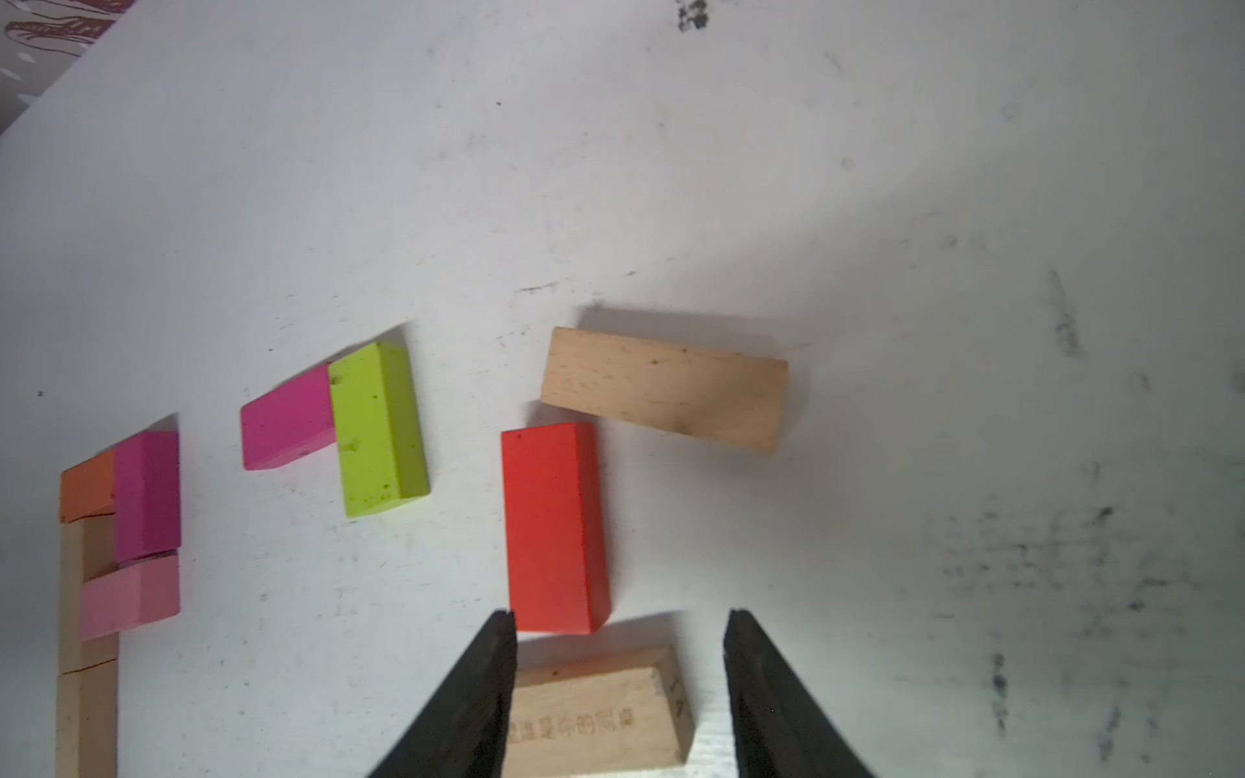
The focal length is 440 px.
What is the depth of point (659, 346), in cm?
13.2
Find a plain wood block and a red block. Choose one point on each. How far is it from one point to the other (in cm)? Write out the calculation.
Plain wood block: pixel (663, 390), depth: about 13.0 cm
Red block: pixel (552, 530), depth: about 13.9 cm
Difference across the image: about 5.4 cm
Depth difference = 13.9 - 13.0 = 0.9 cm
Total distance = sqrt(difference across the image^2 + depth difference^2) = sqrt(5.4^2 + 0.9^2) = 5.5 cm
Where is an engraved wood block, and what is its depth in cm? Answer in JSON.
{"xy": [598, 718], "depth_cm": 12.7}
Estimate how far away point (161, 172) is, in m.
0.285
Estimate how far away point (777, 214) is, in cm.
13.7
